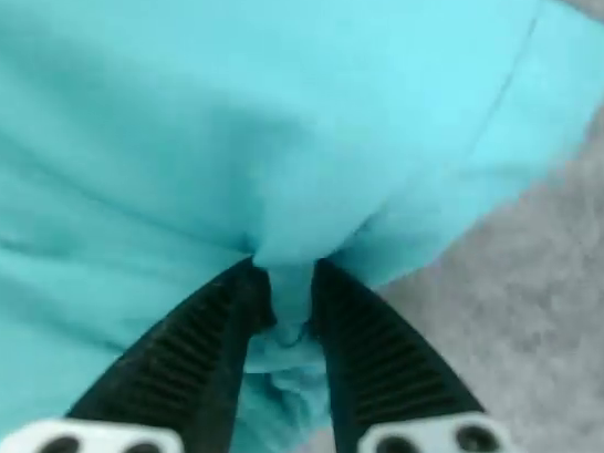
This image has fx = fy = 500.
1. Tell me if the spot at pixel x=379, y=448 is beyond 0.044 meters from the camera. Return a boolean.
True
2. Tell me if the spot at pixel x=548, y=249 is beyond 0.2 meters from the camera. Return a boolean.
False
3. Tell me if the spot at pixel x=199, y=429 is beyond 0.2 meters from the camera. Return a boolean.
False
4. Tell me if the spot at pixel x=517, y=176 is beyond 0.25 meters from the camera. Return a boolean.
False
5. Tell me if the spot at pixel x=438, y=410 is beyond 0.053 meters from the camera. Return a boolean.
True
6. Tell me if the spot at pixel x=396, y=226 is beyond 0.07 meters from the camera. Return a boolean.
True
